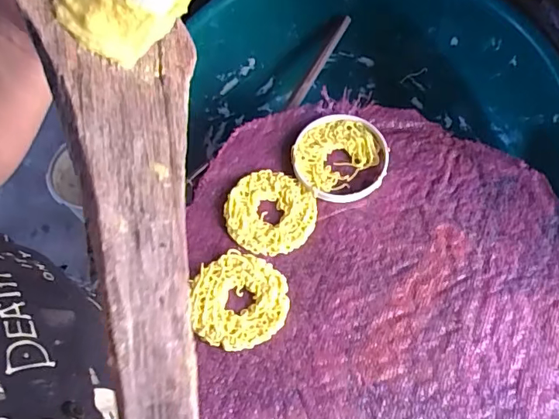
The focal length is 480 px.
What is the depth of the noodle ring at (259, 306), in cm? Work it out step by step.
Edge pixels: (235, 248), (235, 352)
Real span ≈ 8.4 cm
Span in the image = 352 − 248 = 104 px
Distance = focal length × real span ÷ span in the image = 480 × 8.4 ÷ 104 = 38.8 cm
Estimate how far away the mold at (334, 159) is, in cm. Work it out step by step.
Edge pixels: (290, 157), (389, 157)
Real span ≈ 9.1 cm
Span in the image = 389 − 290 = 99 px
Distance = focal length × real span ÷ span in the image = 480 × 9.1 ÷ 99 = 44.1 cm
